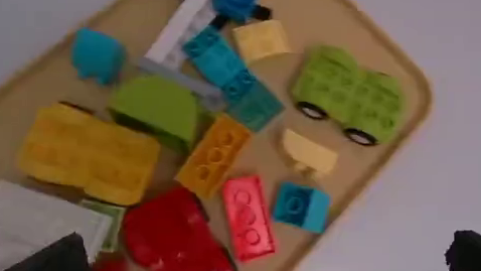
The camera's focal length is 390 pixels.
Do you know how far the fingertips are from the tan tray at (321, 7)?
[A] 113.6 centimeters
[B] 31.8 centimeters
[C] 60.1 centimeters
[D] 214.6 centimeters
B
